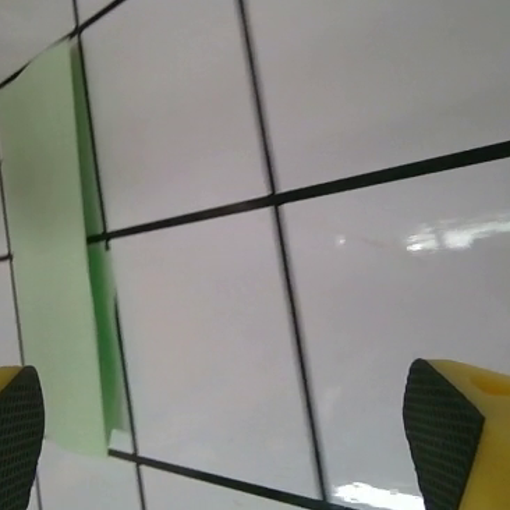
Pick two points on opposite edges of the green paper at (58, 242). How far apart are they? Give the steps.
Actual size: about 20.5 cm
Opposite edges: (36, 58), (84, 454)
Size in pixels = sqrt((84 - 36)^2 + (454 - 58)^2) = 399 px
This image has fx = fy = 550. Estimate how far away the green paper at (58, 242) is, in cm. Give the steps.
Depth = focal length * actual size / size in pixels = 550 * 20.5 / 399 = 28.3 cm
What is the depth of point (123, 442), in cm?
25.0
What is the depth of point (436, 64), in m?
0.146
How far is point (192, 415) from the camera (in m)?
0.217
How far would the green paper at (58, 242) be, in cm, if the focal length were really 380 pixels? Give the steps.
Depth = focal length * actual size / size in pixels = 380 * 20.5 / 399 = 19.5 cm
